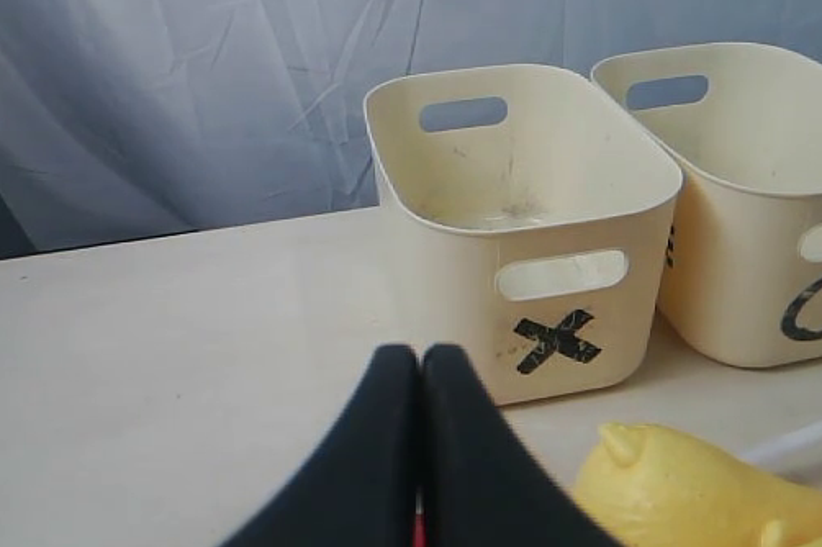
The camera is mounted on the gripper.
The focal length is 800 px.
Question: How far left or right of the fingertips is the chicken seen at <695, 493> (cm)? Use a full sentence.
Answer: Taken left-right from the claw, the chicken seen at <695, 493> is located 11.3 cm right.

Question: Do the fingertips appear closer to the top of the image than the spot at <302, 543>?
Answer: Yes.

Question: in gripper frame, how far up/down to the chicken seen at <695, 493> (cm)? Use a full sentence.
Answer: The up/down offset of the chicken seen at <695, 493> from the tool axis, in the end effector's frame, is 16.1 cm down.

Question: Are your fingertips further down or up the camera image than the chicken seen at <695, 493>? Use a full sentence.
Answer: In the camera image, the fingertips appear further up.

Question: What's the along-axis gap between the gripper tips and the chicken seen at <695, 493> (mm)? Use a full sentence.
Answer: The axial distance from the jaws to the chicken seen at <695, 493> is 164 mm.

